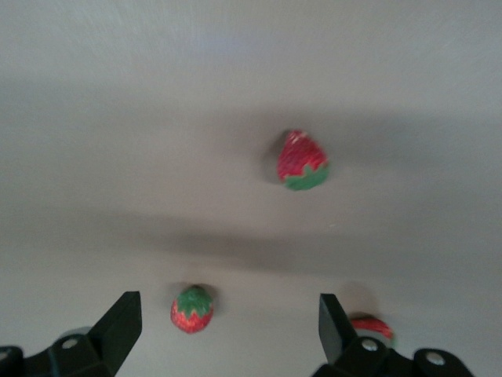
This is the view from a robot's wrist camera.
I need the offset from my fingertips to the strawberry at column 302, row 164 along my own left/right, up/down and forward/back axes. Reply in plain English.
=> 1.6 inches right, 2.9 inches up and 0.8 inches forward from the fingertips.
